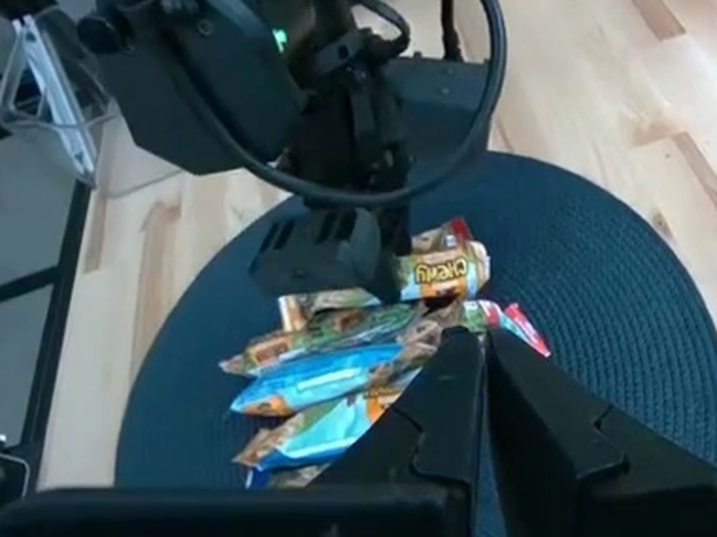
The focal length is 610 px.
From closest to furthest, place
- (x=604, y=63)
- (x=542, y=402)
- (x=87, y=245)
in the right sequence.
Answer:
(x=542, y=402)
(x=604, y=63)
(x=87, y=245)

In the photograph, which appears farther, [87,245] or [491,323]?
[87,245]

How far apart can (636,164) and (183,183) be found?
37.8cm

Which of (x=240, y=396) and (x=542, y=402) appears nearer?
(x=542, y=402)

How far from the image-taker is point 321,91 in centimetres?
27.5

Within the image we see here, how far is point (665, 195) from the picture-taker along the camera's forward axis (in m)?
0.382

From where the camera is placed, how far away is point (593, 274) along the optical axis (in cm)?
36.7

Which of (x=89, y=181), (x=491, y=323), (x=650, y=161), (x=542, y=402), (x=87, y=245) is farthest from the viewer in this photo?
(x=89, y=181)

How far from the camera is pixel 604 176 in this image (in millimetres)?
407

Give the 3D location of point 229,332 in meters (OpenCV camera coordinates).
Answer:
(-0.088, 0.045, 0.446)

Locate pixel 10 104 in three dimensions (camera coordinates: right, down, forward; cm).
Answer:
(-28.5, -13.6, 54.0)

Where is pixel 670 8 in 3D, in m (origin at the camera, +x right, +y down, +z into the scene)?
(0.255, -0.214, 0.470)

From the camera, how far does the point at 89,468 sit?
0.431m

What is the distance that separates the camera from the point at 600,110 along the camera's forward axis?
43.9 centimetres

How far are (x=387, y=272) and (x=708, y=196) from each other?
0.715 ft

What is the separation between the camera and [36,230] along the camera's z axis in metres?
2.048

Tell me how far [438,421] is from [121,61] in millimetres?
176

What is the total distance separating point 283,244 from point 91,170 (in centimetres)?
40.3

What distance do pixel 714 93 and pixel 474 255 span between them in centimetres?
22.0

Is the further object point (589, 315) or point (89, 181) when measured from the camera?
point (89, 181)

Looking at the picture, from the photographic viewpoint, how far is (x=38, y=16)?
1.974ft

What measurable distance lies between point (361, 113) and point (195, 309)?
0.247 meters

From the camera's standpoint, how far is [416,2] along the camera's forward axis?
0.593m
